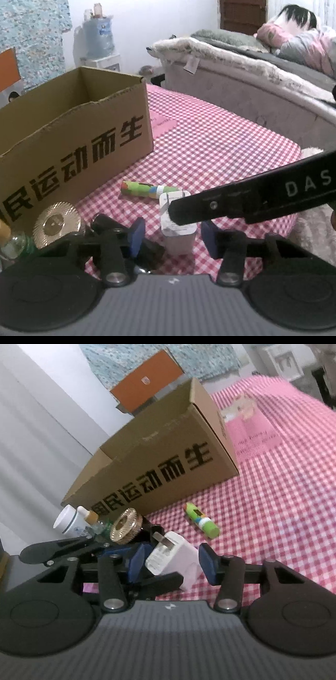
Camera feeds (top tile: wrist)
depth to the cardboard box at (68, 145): 17.7cm
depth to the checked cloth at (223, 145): 29.2cm
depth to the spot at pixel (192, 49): 61.3cm
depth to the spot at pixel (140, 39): 186.2cm
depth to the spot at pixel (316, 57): 57.5cm
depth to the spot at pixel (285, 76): 43.7cm
